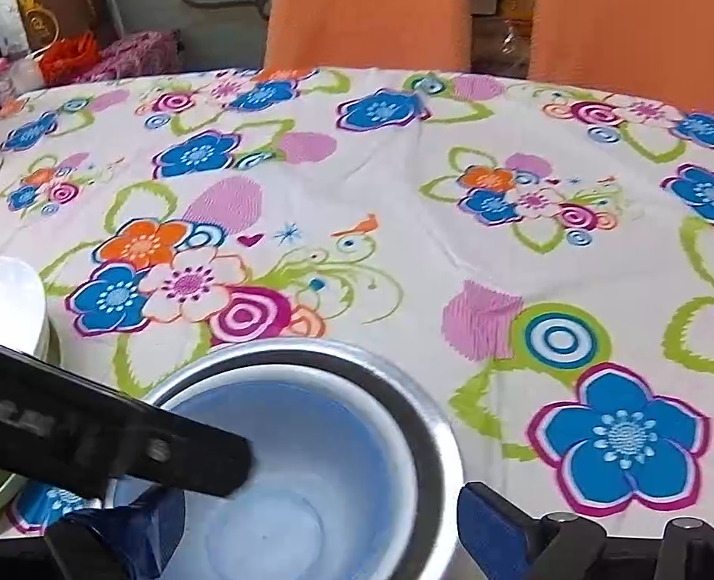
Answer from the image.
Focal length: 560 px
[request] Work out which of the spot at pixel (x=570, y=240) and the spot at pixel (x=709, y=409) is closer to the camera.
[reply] That's the spot at pixel (x=709, y=409).
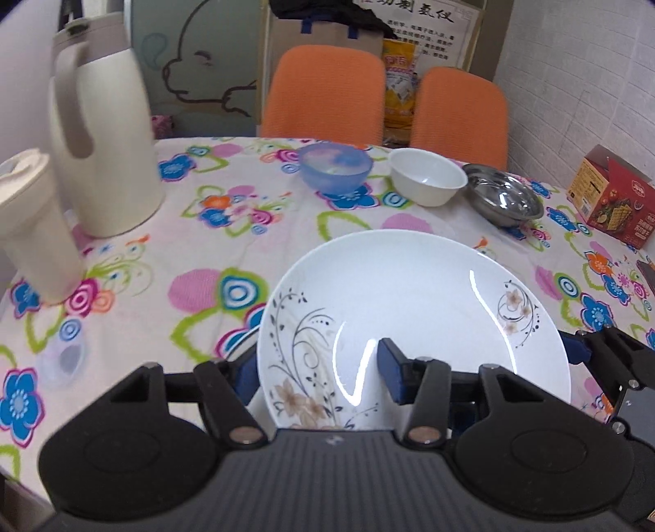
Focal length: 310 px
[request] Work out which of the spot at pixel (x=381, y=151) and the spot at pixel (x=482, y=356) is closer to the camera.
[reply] That's the spot at pixel (x=482, y=356).
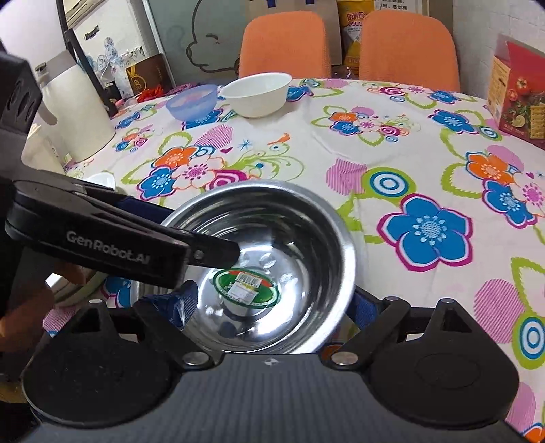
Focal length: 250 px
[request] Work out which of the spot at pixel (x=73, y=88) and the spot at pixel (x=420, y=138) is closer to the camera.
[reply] That's the spot at pixel (x=420, y=138).
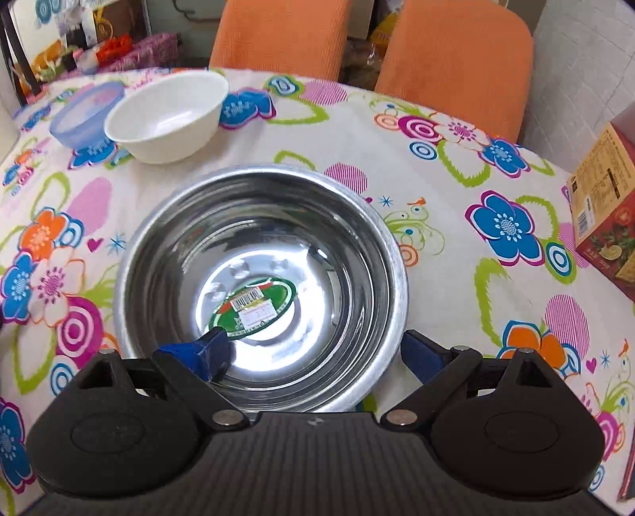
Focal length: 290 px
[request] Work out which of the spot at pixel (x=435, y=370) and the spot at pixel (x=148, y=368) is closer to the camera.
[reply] That's the spot at pixel (x=148, y=368).
